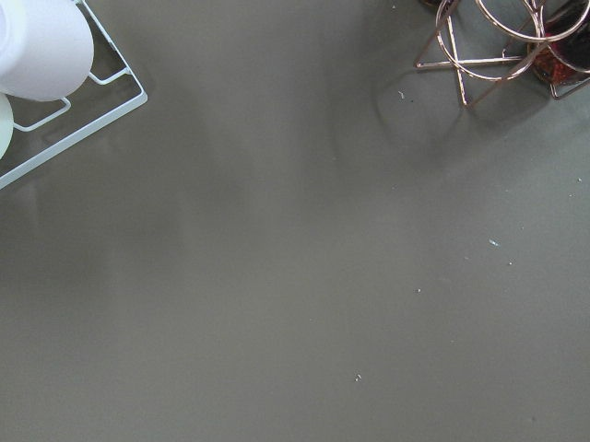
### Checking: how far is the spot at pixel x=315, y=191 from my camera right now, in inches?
14.8 in from the camera.

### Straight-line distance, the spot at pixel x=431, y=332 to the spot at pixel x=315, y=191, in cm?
That's roughly 15.6 cm.

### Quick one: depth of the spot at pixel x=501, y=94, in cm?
The spot at pixel x=501, y=94 sits about 40.0 cm away.

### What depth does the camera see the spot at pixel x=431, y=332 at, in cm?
It's 36.6 cm away.

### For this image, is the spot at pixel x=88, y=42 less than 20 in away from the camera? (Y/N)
Y.

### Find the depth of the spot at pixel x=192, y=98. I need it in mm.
Somewhere near 379 mm.

